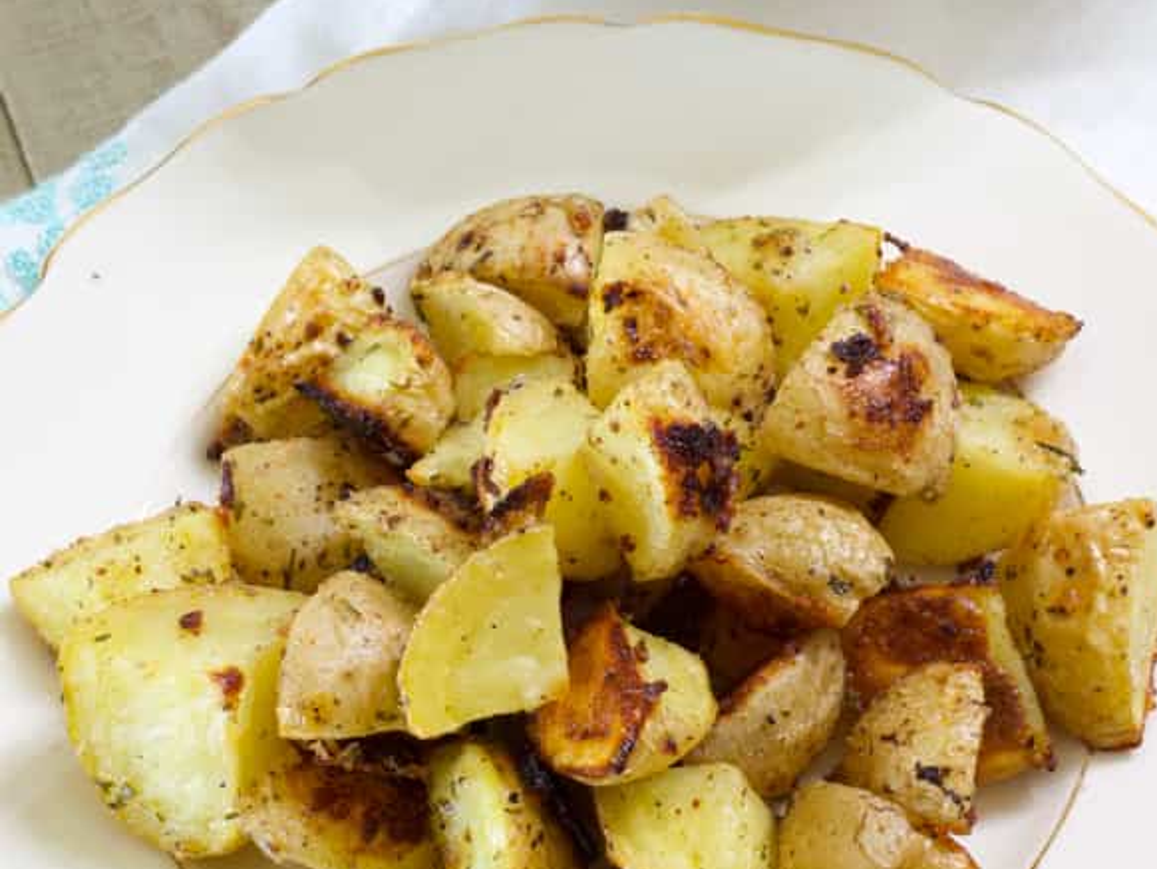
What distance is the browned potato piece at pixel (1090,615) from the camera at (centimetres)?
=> Around 51 cm.
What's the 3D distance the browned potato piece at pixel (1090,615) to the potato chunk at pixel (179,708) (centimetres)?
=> Somewhere around 12 cm.
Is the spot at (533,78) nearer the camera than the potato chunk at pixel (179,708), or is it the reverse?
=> That's the potato chunk at pixel (179,708).
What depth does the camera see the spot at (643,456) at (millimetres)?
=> I'd estimate 500 mm.
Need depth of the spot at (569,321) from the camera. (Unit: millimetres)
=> The camera is 549 mm from the spot at (569,321).
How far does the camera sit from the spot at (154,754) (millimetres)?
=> I'd say 497 mm.
